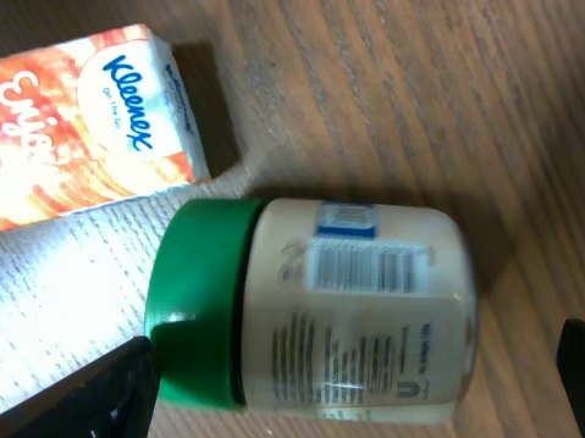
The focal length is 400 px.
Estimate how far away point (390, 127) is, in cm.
15.8
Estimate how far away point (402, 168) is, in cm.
16.1
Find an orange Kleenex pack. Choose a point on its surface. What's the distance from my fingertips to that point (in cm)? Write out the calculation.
Where the fingertips would meet: at (347, 363), depth: about 9.5 cm
Orange Kleenex pack: at (81, 136), depth: about 12.3 cm
Ahead = object depth - fingertip depth = 12.3 - 9.5 = 2.8 cm
Right of the fingertips: about -8.3 cm
Down from the fingertips: about -6.0 cm
Straight-line distance = sqrt(ahead^2 + right^2 + down^2) = sqrt(2.8^2 + (-8.3)^2 + (-6.0)^2) = 10.6 cm
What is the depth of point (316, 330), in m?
0.100
